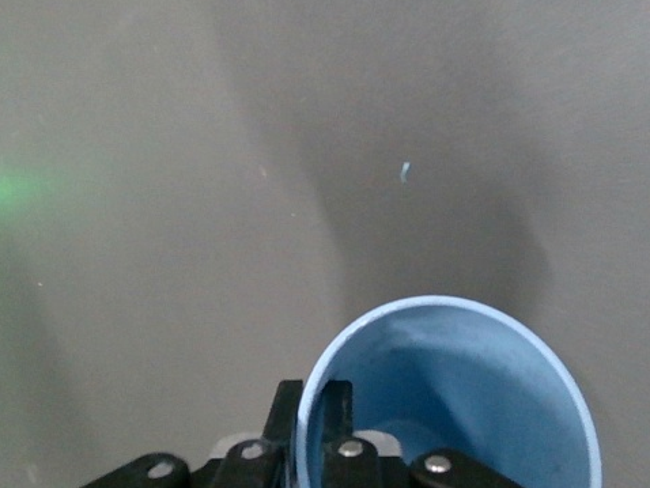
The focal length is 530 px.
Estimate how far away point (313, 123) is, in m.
0.23
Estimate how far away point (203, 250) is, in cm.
29.6
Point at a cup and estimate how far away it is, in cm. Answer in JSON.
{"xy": [443, 371], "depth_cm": 18.5}
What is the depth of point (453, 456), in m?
0.11
